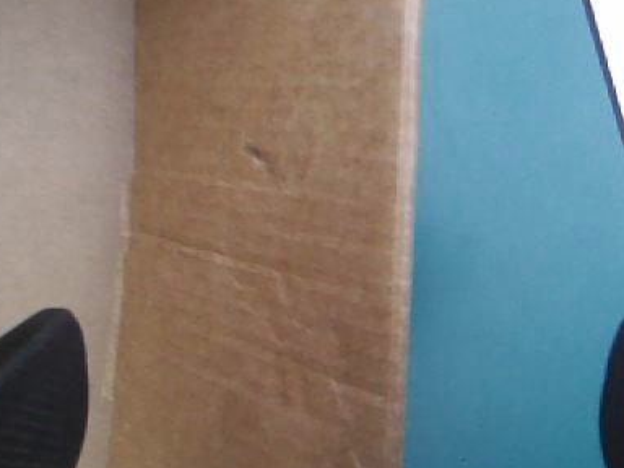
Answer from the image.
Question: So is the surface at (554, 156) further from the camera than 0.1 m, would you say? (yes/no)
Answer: yes

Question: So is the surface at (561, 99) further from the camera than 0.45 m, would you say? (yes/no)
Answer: no

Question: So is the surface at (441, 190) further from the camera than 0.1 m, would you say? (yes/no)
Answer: yes

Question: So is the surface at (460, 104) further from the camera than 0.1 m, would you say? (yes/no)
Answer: yes

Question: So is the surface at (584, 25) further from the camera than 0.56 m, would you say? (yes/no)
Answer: no

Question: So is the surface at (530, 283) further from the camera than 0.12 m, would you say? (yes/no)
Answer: yes

